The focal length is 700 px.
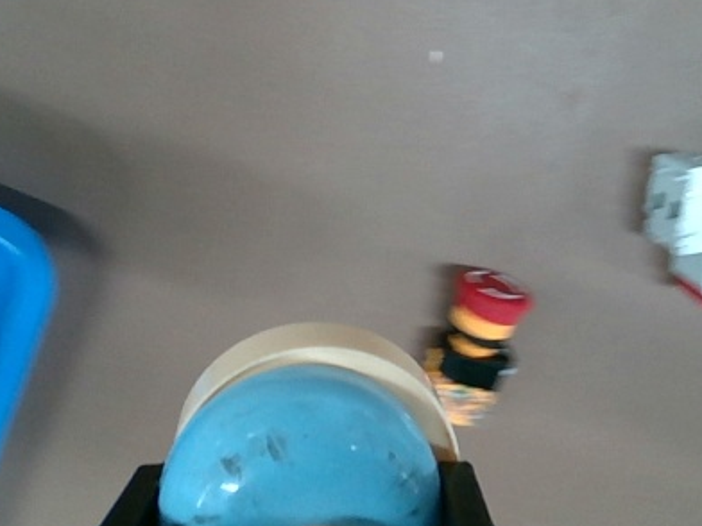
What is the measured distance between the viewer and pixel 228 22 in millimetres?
315

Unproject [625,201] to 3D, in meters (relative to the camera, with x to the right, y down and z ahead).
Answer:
(0.142, -0.032, 0.355)

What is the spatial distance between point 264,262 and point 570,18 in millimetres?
190

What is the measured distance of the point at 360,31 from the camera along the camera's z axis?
32.0 cm

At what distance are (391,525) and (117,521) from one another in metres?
0.05

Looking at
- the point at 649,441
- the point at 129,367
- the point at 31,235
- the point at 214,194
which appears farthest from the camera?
the point at 649,441

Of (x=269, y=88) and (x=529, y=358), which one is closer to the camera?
(x=269, y=88)

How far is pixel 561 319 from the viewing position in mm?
377

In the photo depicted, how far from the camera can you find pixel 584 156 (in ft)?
1.14

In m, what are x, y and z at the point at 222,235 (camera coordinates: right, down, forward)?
(-0.065, -0.014, 0.350)

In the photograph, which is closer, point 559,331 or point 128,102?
point 128,102

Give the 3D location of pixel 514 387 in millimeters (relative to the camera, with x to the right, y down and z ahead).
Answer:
(92, 69, 390)

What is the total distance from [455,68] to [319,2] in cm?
7.1

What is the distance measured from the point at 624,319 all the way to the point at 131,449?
0.28 meters

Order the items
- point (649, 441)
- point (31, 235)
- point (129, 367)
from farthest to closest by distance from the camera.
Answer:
point (649, 441), point (129, 367), point (31, 235)

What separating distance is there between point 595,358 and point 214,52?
0.26m

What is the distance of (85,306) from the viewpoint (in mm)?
358

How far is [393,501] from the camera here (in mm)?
127

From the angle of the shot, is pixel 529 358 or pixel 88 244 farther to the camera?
pixel 529 358

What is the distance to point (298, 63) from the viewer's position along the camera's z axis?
1.059 feet

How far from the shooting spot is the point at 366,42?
0.32 metres

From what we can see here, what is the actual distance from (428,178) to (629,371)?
163mm

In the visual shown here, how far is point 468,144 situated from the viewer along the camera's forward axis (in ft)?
1.12
